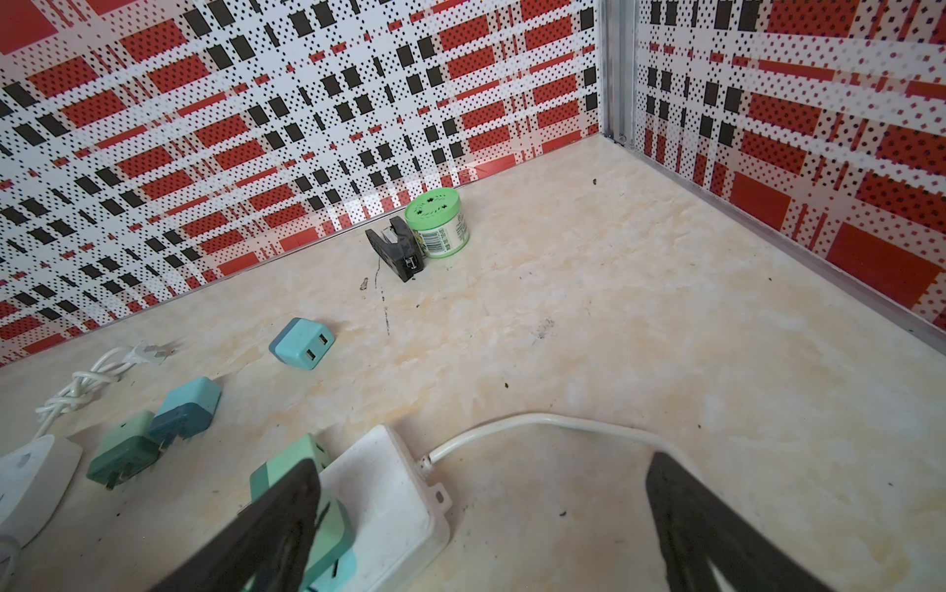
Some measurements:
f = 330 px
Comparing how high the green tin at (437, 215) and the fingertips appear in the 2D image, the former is higher.
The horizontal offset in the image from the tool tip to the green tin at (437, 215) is 41 mm to the left.
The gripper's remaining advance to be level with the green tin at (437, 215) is 299 mm.
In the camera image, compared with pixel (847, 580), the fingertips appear higher.
